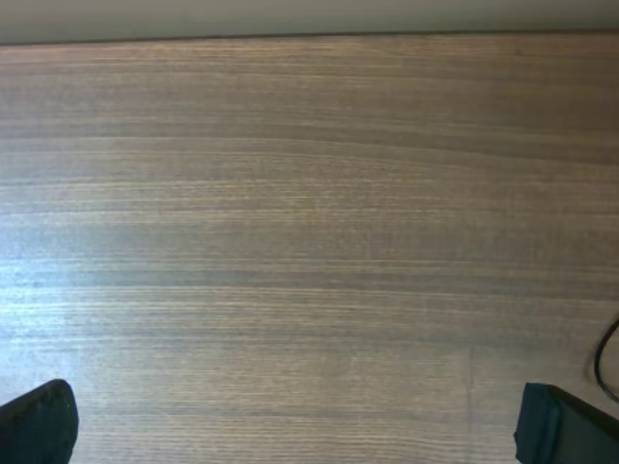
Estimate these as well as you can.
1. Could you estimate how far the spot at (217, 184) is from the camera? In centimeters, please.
40.7 centimeters.
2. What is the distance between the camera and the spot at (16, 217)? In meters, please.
0.401 meters.
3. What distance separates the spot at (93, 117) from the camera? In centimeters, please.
42.4 centimeters.
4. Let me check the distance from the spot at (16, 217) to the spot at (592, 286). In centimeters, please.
48.9 centimeters.
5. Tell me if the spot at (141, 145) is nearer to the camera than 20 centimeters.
No.
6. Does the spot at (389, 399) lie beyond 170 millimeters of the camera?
Yes.
